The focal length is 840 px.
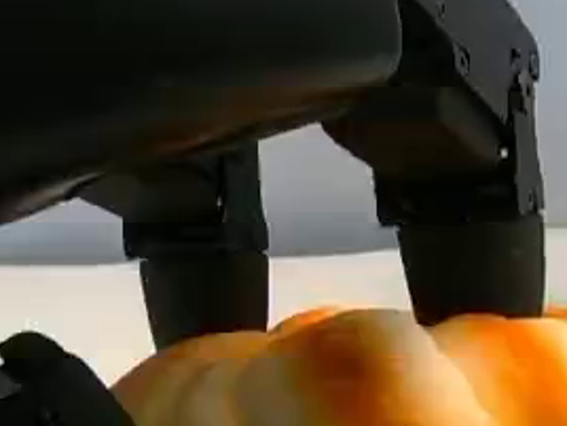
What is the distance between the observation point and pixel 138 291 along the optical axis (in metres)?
0.411

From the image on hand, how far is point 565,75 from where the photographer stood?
0.436m

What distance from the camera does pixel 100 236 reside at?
47.2 cm

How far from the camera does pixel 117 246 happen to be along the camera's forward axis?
47.1 cm

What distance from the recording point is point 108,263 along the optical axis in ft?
1.542
